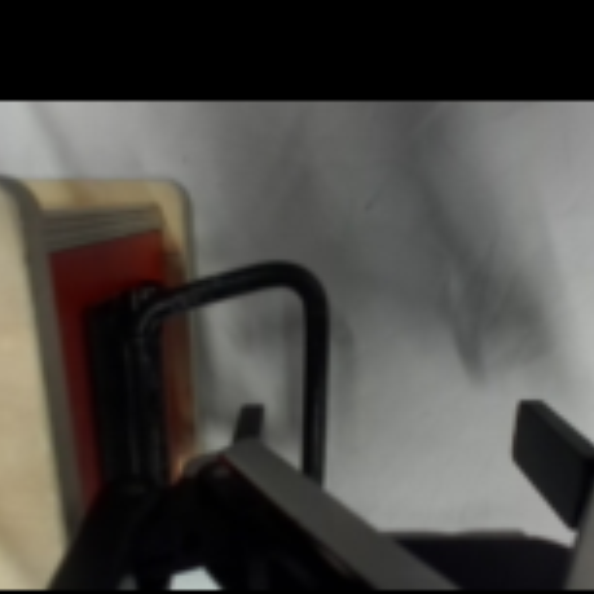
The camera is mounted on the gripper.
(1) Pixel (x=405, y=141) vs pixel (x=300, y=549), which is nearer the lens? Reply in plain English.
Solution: Pixel (x=300, y=549) is closer to the camera.
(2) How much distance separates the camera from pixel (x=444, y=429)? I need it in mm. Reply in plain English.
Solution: I'd estimate 198 mm.
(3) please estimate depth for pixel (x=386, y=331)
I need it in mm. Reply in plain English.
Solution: The depth is 193 mm.
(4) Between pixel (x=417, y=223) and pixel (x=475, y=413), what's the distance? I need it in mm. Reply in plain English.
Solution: It comes to 84 mm.
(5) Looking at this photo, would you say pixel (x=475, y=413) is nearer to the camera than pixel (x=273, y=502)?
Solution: No
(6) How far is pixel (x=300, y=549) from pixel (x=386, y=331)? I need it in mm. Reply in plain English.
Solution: I'd say 124 mm.
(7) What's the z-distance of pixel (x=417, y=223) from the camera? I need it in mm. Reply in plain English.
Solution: 184 mm from the camera.
